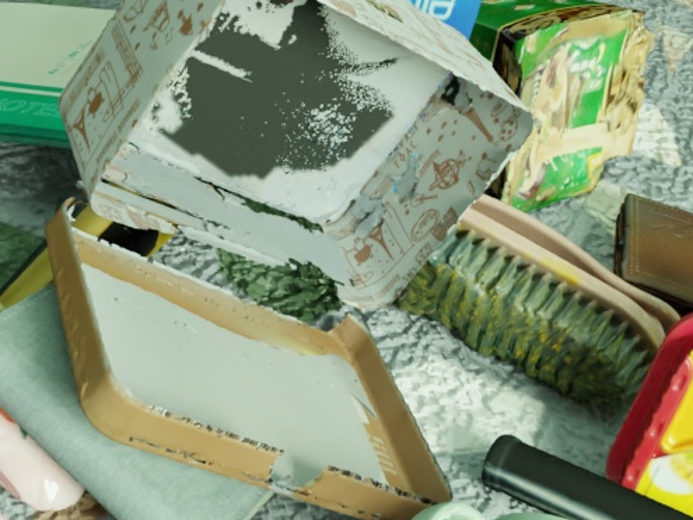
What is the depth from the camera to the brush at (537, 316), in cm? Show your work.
Opposite edges: (440, 246), (648, 368)
True span parallel to the image plane ≈ 12.2 cm
Span in the image = √((648 − 440)² + (368 − 246)²) = 241 px
Focal length ≈ 1280 px
Depth = focal length × true span / span in the image = 1280 × 12.2 / 241 = 64.8 cm
